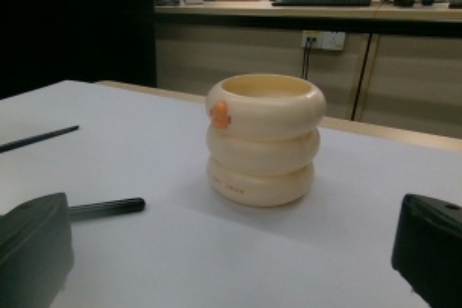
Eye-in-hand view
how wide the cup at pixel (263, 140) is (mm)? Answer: 96 mm or so.
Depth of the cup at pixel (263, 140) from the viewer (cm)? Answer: Somewhere near 25.9 cm.
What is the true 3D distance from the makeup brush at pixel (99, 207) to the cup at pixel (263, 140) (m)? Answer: 0.151 m
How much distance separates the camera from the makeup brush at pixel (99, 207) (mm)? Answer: Close to 287 mm.
